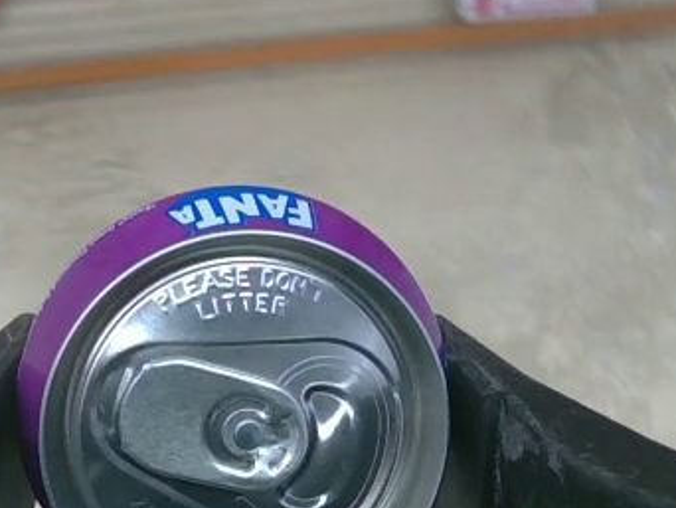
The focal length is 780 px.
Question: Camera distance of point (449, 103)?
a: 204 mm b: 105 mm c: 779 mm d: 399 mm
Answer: d

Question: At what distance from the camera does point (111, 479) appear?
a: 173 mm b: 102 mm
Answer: b

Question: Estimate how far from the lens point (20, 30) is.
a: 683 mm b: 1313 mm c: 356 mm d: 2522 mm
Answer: c

